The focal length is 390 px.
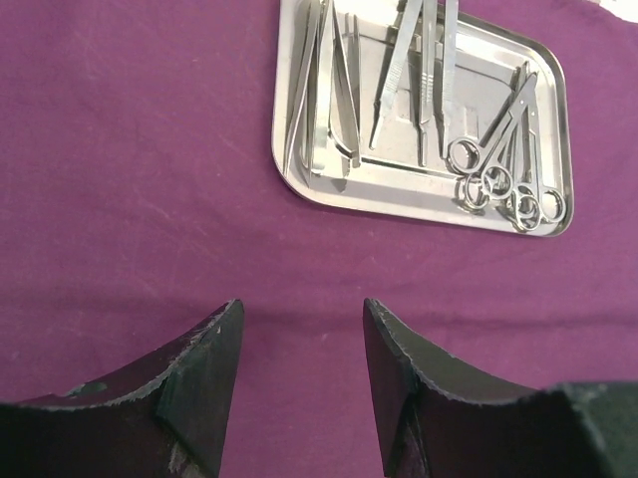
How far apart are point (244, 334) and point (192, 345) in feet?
0.362

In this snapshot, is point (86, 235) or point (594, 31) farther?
point (594, 31)

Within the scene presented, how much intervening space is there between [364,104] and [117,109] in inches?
5.77

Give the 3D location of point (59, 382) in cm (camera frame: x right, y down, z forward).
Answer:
(-12.0, 6.3, 17.3)

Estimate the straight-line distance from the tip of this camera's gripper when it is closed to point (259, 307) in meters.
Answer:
0.069

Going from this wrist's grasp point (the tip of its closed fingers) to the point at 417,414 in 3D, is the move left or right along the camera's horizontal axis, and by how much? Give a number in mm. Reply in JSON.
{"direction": "right", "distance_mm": 25}

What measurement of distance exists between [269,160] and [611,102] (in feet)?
1.111

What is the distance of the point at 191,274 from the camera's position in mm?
201

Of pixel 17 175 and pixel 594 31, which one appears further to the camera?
pixel 594 31

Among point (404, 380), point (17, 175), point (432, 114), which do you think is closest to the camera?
point (404, 380)

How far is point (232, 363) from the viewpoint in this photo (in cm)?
12.6

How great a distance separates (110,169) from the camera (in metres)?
0.194

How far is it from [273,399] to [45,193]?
15.2 centimetres

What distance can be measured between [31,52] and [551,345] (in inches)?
14.48

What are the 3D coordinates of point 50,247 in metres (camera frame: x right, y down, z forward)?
(-0.129, 0.002, 0.179)

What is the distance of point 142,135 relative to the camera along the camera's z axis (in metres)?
0.202

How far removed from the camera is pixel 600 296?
0.312m

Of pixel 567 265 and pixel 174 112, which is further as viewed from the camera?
pixel 567 265

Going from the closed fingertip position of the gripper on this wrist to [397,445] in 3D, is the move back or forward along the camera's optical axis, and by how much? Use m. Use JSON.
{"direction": "back", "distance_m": 0.059}

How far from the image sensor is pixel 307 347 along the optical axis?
8.56 inches

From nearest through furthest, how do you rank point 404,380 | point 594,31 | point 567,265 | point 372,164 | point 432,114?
point 404,380 < point 372,164 < point 432,114 < point 567,265 < point 594,31

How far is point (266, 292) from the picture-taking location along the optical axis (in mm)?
214

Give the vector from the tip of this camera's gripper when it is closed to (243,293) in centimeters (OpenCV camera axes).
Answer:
(-3.6, 0.3, 6.1)

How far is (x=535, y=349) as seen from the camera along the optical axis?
0.914 feet

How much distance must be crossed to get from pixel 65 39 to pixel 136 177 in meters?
0.078

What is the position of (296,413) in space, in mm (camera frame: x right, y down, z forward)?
(-16, 93, 210)

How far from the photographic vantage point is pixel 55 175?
0.185m
